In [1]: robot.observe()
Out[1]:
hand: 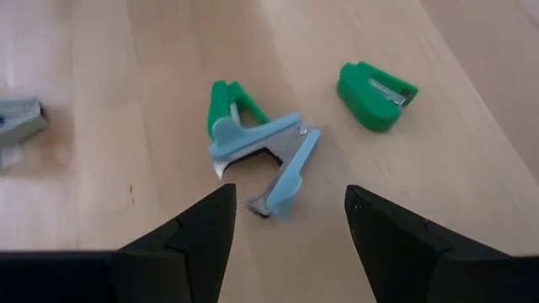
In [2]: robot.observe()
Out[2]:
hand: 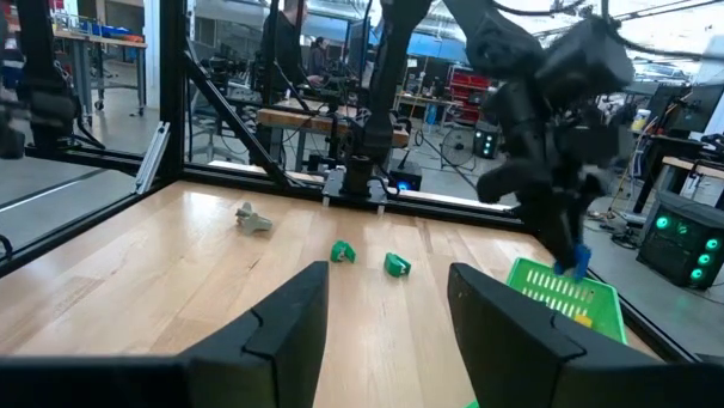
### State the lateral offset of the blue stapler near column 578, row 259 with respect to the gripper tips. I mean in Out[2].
Maybe 21cm to the right.

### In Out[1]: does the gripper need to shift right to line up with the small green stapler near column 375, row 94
yes

